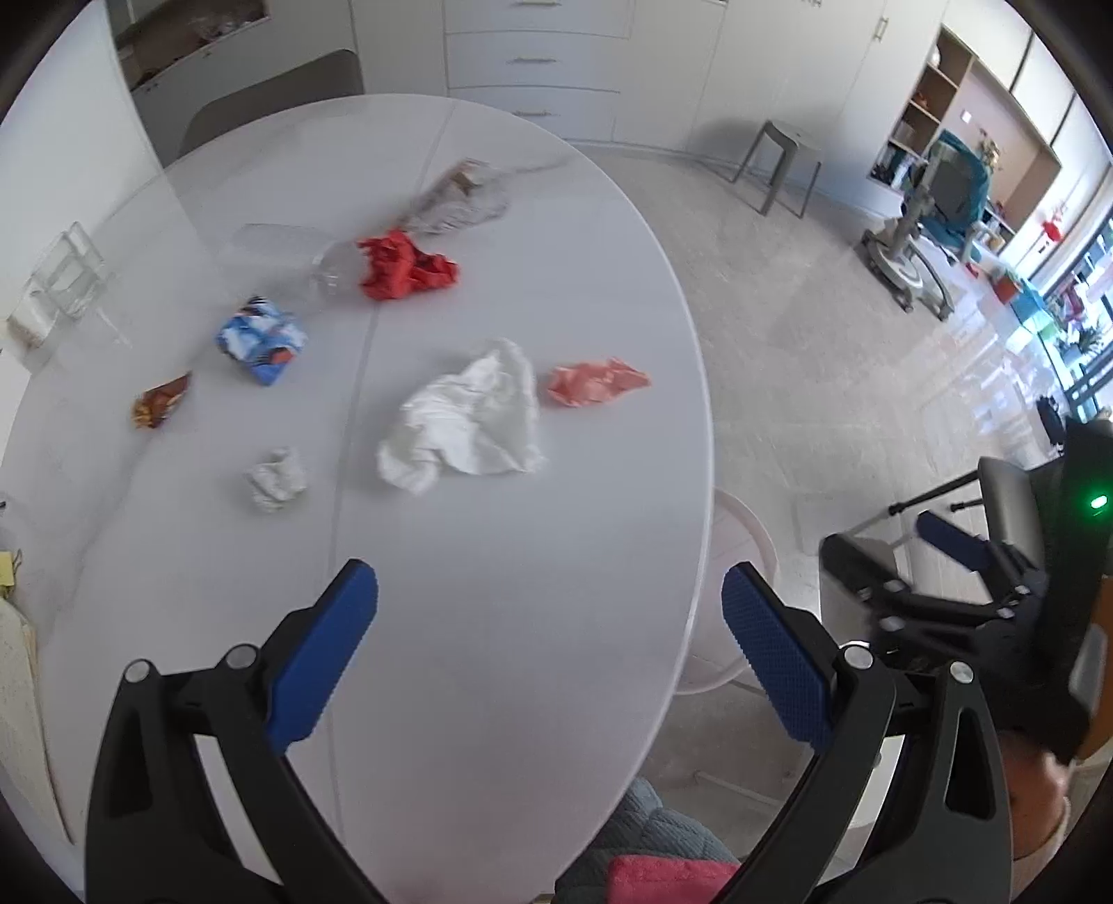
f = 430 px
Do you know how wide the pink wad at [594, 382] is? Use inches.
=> 1.1 inches
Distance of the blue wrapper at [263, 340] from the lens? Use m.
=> 0.251 metres
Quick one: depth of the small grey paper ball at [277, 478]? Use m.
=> 0.221 metres
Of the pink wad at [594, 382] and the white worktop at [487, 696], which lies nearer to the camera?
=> The white worktop
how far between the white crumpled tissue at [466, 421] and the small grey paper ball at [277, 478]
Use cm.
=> 12.4 centimetres
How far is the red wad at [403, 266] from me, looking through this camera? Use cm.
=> 27.0 centimetres
